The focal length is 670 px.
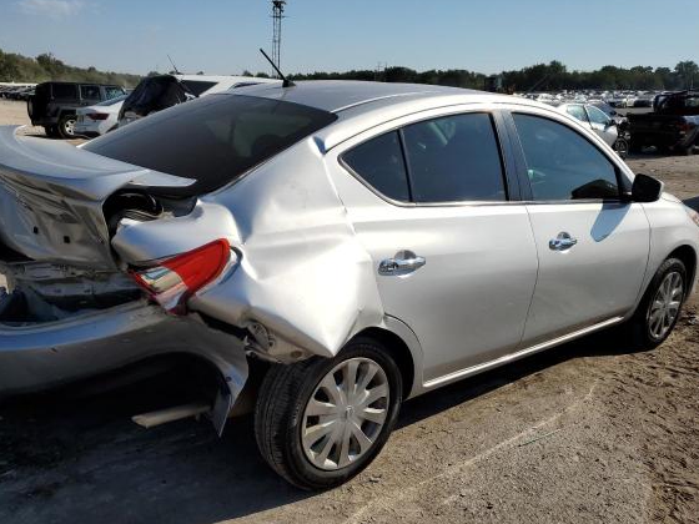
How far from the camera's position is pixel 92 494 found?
9.35 feet

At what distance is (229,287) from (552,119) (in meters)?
2.43

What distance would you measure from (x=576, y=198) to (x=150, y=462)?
2.72 metres

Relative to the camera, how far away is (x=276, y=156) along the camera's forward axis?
2.85 m

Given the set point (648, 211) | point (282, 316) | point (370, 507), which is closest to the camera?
point (282, 316)

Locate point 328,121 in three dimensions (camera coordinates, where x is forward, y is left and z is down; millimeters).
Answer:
(3064, 94, -637)

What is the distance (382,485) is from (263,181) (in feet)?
4.82

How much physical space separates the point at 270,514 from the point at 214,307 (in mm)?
1006

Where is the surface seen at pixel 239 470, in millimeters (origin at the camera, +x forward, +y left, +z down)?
(3104, 511, 966)

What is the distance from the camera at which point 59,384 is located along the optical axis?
2674 mm

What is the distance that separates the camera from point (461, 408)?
3.84 metres

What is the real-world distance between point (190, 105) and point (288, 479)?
2.20 metres

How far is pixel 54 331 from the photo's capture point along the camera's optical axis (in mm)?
2661

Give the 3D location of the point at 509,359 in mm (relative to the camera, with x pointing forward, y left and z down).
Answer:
(3720, -880, 538)

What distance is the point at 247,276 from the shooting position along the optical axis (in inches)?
95.5

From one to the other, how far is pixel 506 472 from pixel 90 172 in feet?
7.50

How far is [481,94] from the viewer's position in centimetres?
366

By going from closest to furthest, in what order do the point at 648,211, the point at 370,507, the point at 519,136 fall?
the point at 370,507
the point at 519,136
the point at 648,211

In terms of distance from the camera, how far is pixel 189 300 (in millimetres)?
2391

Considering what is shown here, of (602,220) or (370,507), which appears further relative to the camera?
(602,220)

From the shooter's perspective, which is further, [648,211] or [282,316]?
[648,211]

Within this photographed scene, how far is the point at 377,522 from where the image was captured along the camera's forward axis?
9.19 feet

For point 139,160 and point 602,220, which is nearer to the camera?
point 139,160
